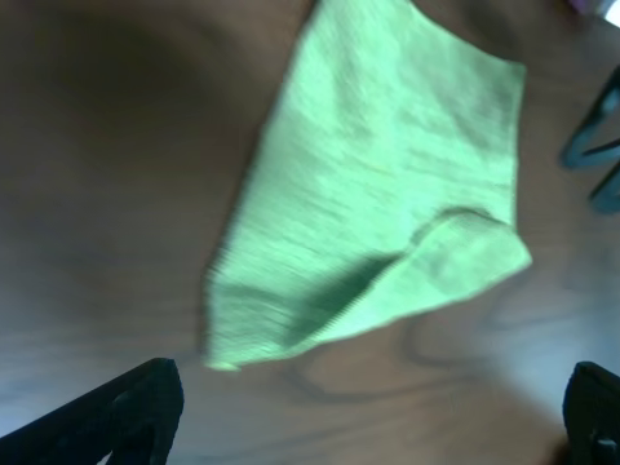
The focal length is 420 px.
Tool tip moves 3.5 inches along its heading. Still short of the green terry cloth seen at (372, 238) afterwards? Answer yes or no. Answer: Yes.
